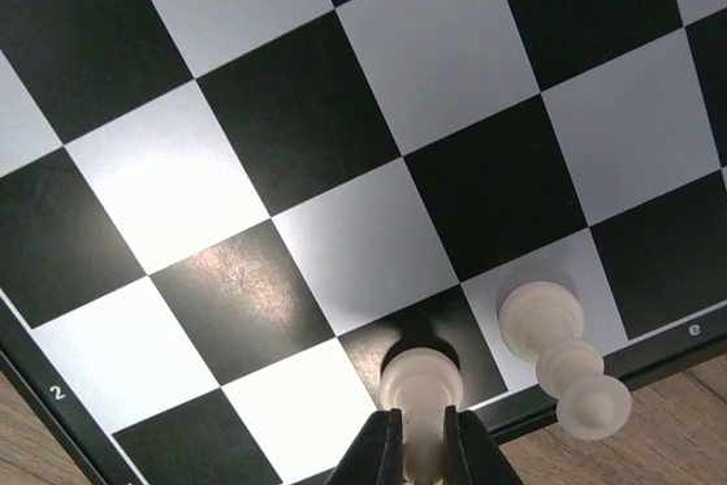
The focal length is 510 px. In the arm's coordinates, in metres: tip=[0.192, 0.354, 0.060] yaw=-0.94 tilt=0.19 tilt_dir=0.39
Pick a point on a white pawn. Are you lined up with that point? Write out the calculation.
White pawn: pixel (541, 316)
Spot straight below the gripper: (422, 440)
Error right in the picture ≈ 0.026 m
Error up in the picture ≈ 0.018 m
Picture right, in the arm's axes = (cos(yaw), sin(yaw)) = (cos(-0.94), sin(-0.94)) = (0.590, -0.808)
Picture up, in the arm's axes = (-sin(yaw), cos(yaw)) = (0.808, 0.590)
Move = error right × picture right + error up × picture up = 0.026 × (0.590, -0.808) + 0.018 × (0.808, 0.590) = (0.030, -0.010) m
New position = tip + move = (0.192, 0.354) + (0.030, -0.010) = (0.222, 0.344) m
Length of the move = √(0.030² + (-0.010)²) = 0.032 m
Lined up (within 0.02 m)? 0.032 ≥ 0.02, so no
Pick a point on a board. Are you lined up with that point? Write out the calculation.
Board: pixel (290, 163)
Spot straight below the gripper: (422, 440)
Error right in the picture ≈ -0.026 m
Error up in the picture ≈ 0.049 m
Picture right, in the arm's axes = (cos(yaw), sin(yaw)) = (cos(-0.94), sin(-0.94)) = (0.590, -0.808)
Picture up, in the arm's axes = (-sin(yaw), cos(yaw)) = (0.808, 0.590)
Move = error right × picture right + error up × picture up = -0.026 × (0.590, -0.808) + 0.049 × (0.808, 0.590) = (0.024, 0.050) m
New position = tip + move = (0.192, 0.354) + (0.024, 0.050) = (0.216, 0.404) m
Length of the move = √(0.024² + 0.050²) = 0.055 m
Lined up (within 0.02 m)? 0.055 ≥ 0.02, so no
